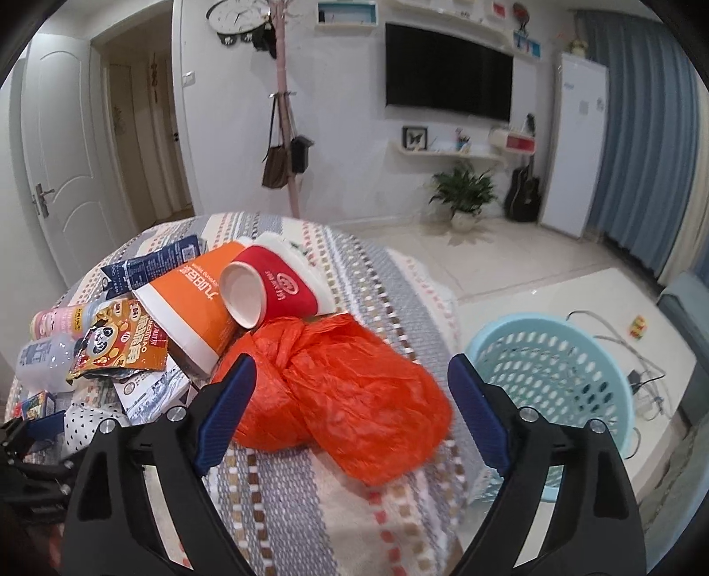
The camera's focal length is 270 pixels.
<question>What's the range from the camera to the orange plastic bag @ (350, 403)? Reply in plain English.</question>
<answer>Looks like 12.7 cm.</answer>
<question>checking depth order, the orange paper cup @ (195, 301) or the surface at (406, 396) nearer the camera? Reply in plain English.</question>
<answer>The surface at (406, 396) is closest.</answer>
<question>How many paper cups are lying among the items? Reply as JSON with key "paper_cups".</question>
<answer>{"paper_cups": 2}</answer>
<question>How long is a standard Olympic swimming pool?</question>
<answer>An Olympic swimming pool is 50 meters long.</answer>
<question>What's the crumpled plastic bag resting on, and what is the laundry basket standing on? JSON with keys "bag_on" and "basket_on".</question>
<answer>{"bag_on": "table", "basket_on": "floor"}</answer>
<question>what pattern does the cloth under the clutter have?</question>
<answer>Multicolored stripes</answer>
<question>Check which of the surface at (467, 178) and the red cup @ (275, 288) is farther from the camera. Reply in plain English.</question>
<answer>The surface at (467, 178), by depth.</answer>
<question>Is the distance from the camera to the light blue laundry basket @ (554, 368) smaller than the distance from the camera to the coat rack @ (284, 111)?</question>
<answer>Yes</answer>
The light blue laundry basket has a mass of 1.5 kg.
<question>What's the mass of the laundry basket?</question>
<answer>1.5 kg</answer>
